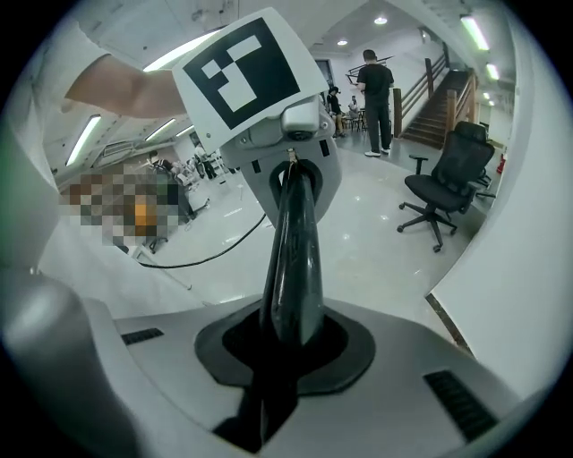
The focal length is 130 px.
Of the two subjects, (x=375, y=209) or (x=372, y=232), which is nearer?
(x=372, y=232)

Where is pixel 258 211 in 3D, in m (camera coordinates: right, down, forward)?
(-0.466, -0.231, 2.041)

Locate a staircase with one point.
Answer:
(438,97)

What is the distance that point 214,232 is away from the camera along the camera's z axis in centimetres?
195.7

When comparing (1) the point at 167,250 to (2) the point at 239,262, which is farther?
(1) the point at 167,250

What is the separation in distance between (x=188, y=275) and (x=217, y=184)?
340.1 cm

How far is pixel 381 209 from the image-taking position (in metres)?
1.387

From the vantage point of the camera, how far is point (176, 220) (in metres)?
2.700

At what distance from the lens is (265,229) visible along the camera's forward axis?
65.66 inches

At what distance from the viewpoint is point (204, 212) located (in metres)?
2.641

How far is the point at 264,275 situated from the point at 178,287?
116.6 cm

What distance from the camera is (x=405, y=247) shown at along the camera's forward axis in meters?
0.980

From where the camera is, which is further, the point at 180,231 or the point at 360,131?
the point at 360,131

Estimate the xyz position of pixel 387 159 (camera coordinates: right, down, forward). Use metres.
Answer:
(1.548, -1.050, 1.710)

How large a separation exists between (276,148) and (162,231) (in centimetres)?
394.5

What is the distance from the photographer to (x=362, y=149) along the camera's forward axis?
223.9cm

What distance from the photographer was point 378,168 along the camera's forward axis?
1843 millimetres

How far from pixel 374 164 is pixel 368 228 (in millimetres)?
1361
